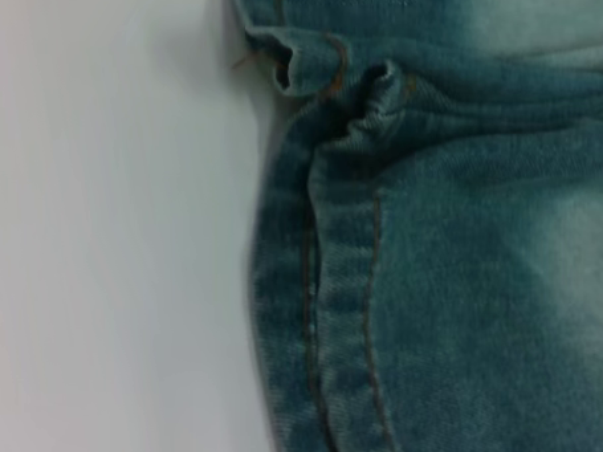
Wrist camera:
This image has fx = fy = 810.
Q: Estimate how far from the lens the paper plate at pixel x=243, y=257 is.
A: This image doesn't seem to have a paper plate in it.
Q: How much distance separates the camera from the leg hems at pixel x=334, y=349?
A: It's roughly 201 millimetres from the lens.
